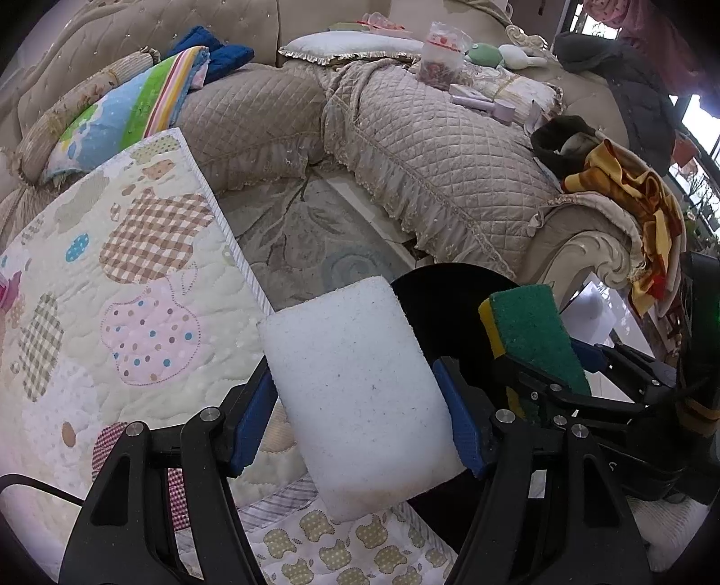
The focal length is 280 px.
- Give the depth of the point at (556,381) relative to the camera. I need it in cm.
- 11.4 centimetres
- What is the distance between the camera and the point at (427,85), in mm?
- 761 millimetres
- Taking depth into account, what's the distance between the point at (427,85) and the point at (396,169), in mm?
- 410 millimetres
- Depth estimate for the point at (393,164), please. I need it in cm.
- 74.4 centimetres
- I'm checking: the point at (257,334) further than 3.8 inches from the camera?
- yep
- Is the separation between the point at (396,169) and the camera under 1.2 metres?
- yep
